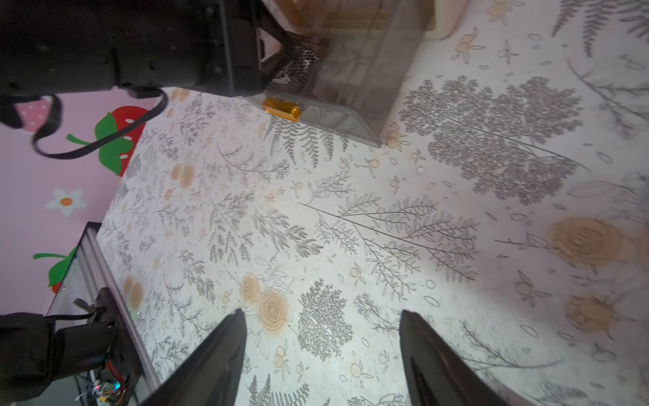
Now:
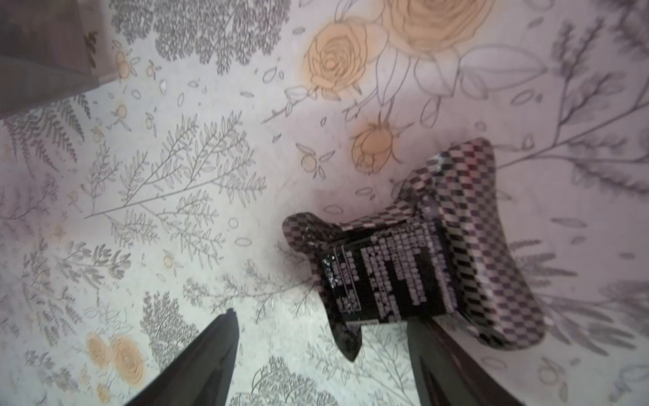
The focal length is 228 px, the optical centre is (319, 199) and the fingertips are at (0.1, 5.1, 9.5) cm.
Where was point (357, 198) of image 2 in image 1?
[556, 336]
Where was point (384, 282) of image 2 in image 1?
out of view
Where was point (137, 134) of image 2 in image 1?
[379, 183]
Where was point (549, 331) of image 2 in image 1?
out of view
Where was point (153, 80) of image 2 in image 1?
[414, 162]
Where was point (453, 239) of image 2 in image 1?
out of view
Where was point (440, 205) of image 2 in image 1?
out of view
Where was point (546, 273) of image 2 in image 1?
out of view
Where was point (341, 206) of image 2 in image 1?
[539, 333]
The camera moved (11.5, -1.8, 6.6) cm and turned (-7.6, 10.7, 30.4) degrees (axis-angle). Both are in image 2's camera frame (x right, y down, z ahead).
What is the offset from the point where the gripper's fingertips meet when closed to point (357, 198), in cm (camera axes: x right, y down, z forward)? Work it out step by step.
Match in image 1: (556, 336)
Lens distortion: small
Corrected for the turn = (556, 336) rotated by (7.6, -10.7, -30.4) degrees = (498, 181)
Parallax in x = 498 - 357 = 141 px
Pixels from centre = 498 - 319 = 179 px
Depth = (focal length * move right - pixels from centre * move ahead) / parallax = (228 * 11.5 - 179 * 6.6) / 141 = (2622 - 1181.4) / 141 = 1440.6 / 141 = 10.2 cm
Right of the camera = (x - centre x) * depth / focal length = (357 - 319) * 10.2 / 228 = 1.7 cm
Down from the camera = (y - centre y) * depth / focal length = (198 - 199) * 10.2 / 228 = 0.0 cm
Offset = (right, down, depth) - fingertips = (1.7, 0.0, 10.2) - (0.1, 5.1, 9.5) = (1.6, -5.1, 0.7) cm
Between the fingers? no
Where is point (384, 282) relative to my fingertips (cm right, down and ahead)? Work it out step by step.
Match in image 1: out of view, so can't triangulate
Estimated depth: about 8.1 cm
Right of the camera: about 2.3 cm
Down from the camera: about 2.8 cm
Offset = (right, down, depth) - fingertips = (2.3, 2.8, 8.1) - (0.1, 5.1, 9.5) = (2.2, -2.3, -1.4) cm
Between the fingers? no
